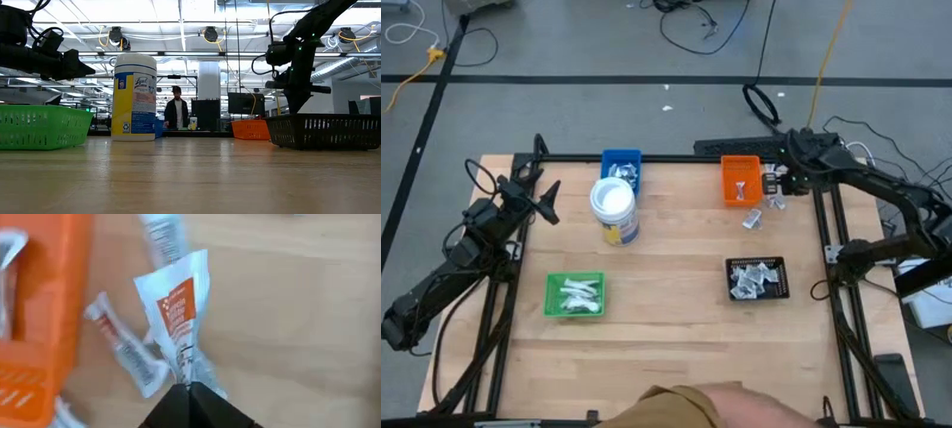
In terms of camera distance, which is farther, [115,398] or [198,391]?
[115,398]

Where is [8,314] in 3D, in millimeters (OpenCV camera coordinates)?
(-100, -3, 163)

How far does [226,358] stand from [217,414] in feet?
0.318

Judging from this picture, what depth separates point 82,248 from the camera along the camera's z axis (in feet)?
0.521

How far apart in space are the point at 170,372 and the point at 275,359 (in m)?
0.057

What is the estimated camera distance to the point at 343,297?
0.177 metres

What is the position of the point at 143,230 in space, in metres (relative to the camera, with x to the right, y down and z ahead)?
(-0.026, -0.049, 0.173)

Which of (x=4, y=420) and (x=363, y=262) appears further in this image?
(x=363, y=262)

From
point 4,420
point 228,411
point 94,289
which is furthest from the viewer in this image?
point 94,289

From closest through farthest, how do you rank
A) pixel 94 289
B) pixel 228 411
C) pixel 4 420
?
pixel 228 411 < pixel 4 420 < pixel 94 289

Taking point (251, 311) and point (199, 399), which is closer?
point (199, 399)

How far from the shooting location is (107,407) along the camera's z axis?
0.571ft

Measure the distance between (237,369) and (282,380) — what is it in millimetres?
25

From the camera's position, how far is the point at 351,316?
177 millimetres

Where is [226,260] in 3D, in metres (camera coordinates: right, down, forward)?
(0.019, -0.032, 0.175)

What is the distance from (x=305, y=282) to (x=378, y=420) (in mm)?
84

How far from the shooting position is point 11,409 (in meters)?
0.126

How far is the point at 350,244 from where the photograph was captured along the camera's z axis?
17.7cm

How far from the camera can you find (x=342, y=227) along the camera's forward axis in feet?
0.581

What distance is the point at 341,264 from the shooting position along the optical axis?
6.97 inches

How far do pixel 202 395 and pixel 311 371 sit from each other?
0.341 feet

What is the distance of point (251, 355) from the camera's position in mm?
176

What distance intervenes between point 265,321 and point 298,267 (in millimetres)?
33
